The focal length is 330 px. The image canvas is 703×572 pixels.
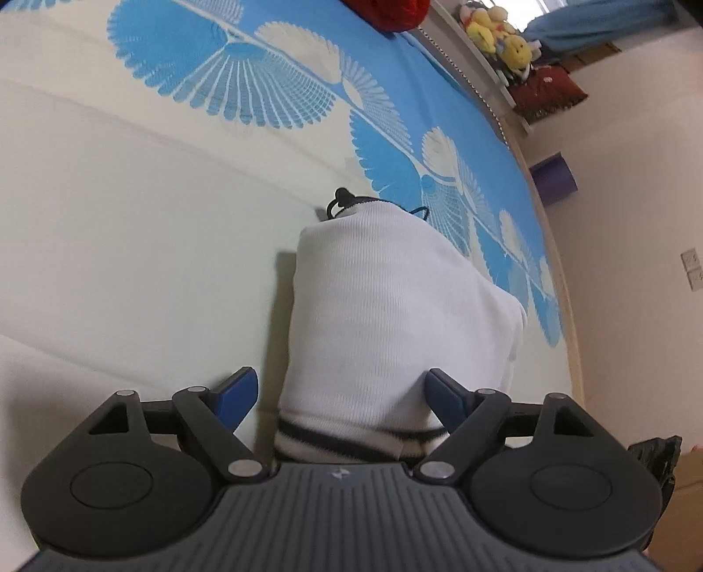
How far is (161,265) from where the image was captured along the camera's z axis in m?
0.154

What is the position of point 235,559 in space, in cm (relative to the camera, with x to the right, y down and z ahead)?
(-1.6, 4.0, 3.5)

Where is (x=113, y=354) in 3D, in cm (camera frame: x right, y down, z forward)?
(-10.7, 2.8, 12.3)

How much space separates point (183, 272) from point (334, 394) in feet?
0.336

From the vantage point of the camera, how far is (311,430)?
14.4 cm

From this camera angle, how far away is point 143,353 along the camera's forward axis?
135mm

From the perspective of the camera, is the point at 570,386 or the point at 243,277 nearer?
the point at 243,277

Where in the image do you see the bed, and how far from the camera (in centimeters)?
[131,219], 14.6 centimeters

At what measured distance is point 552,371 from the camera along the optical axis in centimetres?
68.9

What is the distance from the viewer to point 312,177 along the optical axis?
262 mm

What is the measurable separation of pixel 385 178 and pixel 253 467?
0.356 meters

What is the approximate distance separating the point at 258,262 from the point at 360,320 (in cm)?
8.2

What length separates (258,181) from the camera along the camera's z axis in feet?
0.713

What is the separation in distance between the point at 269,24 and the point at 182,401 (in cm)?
43.9

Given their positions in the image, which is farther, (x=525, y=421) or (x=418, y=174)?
(x=418, y=174)

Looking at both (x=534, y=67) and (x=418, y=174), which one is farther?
(x=534, y=67)

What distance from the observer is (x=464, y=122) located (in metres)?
0.753

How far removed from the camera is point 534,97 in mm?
1132
